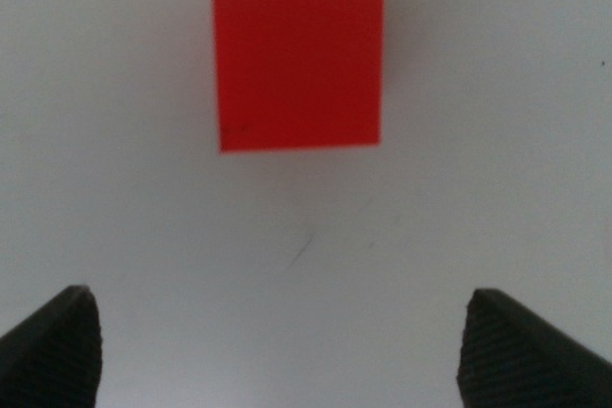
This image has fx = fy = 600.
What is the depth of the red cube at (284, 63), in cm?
17.2
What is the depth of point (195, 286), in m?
0.241
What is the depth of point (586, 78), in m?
0.221
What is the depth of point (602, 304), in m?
0.239
